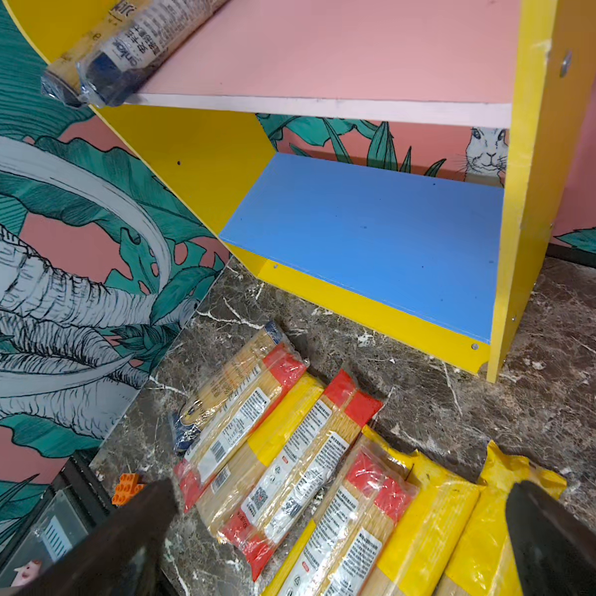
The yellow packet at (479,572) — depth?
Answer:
About 383 mm.
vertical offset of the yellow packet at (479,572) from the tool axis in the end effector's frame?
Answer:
Estimate: 337 mm down.
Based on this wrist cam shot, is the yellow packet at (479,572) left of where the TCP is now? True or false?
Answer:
False.
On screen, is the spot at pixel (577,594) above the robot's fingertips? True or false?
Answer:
False.
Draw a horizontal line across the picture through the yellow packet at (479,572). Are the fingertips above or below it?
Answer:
The fingertips appear above the yellow packet at (479,572) in the picture.
